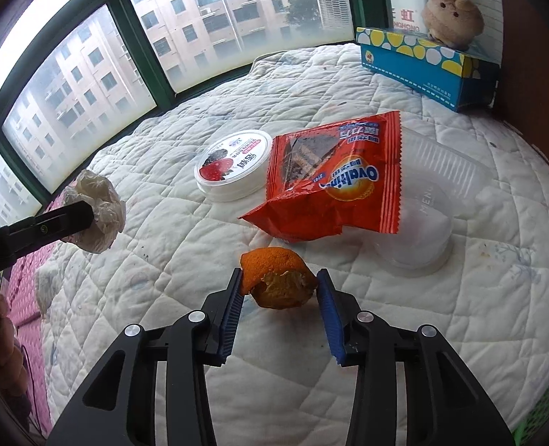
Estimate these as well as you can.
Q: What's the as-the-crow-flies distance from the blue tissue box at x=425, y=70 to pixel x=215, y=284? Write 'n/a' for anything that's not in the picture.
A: Estimated: 0.356 m.
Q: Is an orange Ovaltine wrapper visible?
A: Yes
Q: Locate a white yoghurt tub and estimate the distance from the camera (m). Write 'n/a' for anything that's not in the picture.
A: x=235, y=163, 0.201 m
